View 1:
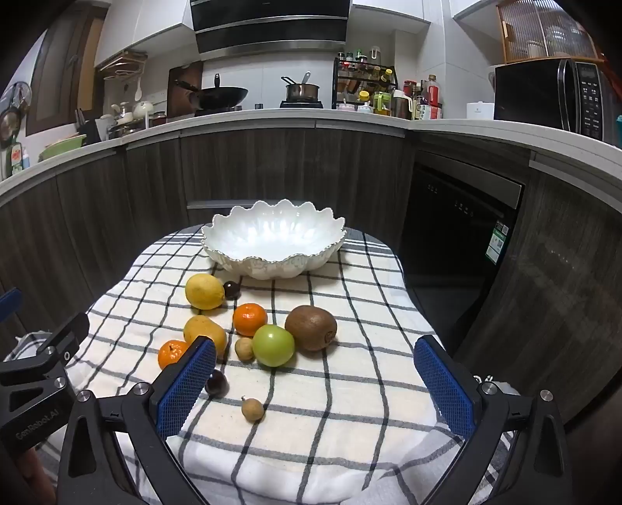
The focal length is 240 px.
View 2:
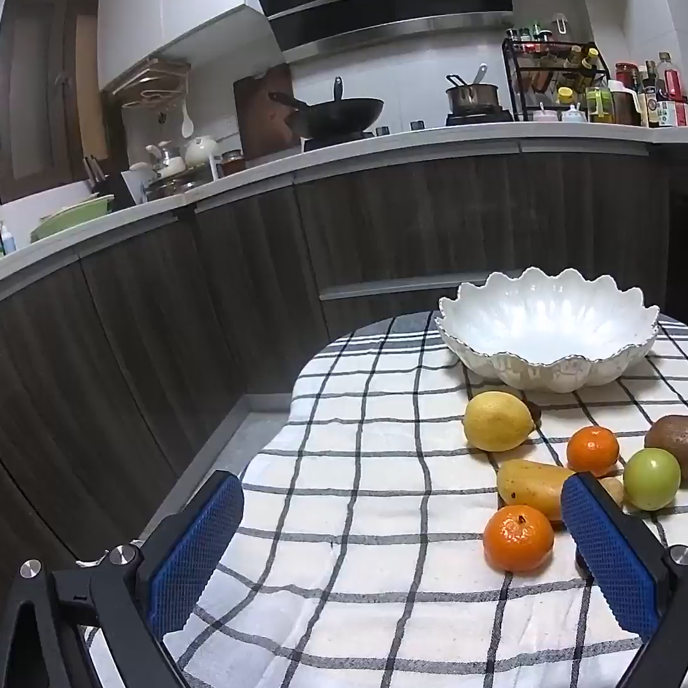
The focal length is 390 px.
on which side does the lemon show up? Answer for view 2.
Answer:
right
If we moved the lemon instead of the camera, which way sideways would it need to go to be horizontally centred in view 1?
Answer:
right
